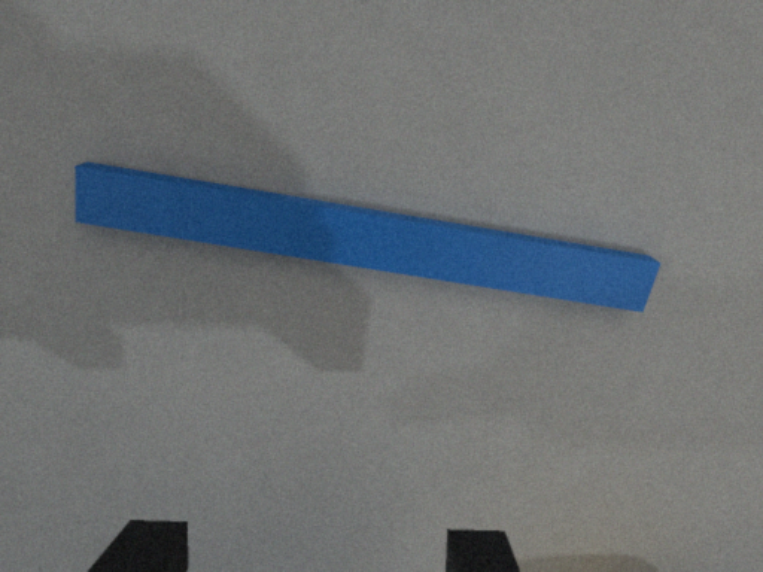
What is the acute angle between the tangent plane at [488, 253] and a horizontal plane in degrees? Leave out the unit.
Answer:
0
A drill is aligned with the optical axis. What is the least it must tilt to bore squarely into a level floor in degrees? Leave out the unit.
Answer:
21
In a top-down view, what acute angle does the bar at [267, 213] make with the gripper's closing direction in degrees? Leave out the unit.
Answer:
8
